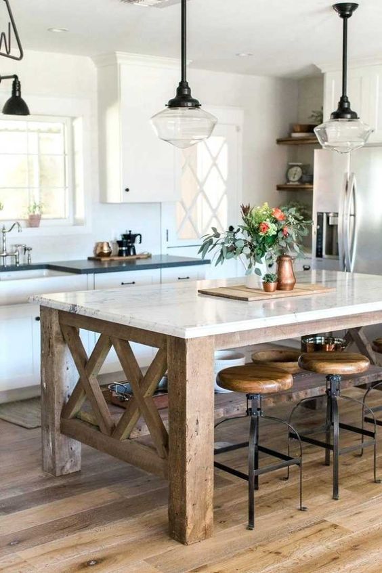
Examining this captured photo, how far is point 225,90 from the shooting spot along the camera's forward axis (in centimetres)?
733

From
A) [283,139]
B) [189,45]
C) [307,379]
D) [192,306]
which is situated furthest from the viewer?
[283,139]

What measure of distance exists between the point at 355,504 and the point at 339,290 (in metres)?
1.18

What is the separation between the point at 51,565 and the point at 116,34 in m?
3.74

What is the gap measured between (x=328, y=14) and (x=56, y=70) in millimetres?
2332

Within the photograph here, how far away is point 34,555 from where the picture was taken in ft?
10.2

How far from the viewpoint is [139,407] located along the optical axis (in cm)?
346

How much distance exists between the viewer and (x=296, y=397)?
4055 mm

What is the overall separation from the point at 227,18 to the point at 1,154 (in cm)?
215

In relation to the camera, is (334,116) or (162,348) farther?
(334,116)

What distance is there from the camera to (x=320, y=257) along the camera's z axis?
679 cm

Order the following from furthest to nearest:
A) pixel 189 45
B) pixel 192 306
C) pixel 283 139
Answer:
pixel 283 139, pixel 189 45, pixel 192 306

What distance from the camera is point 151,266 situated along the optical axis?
242 inches

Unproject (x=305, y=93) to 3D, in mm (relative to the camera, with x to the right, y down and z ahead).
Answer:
(1154, -1956, 7789)

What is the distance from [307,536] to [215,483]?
749mm

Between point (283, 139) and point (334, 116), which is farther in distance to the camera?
point (283, 139)

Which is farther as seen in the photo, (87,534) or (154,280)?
(154,280)

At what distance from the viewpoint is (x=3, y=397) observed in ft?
18.0

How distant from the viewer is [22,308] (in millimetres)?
5426

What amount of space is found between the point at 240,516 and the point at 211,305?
990 millimetres

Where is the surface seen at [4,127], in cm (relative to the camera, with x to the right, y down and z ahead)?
(-147, -125, 605)

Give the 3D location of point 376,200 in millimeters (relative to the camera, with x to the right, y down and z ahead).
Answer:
(1524, -710, 6336)

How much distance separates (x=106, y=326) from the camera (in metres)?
3.62
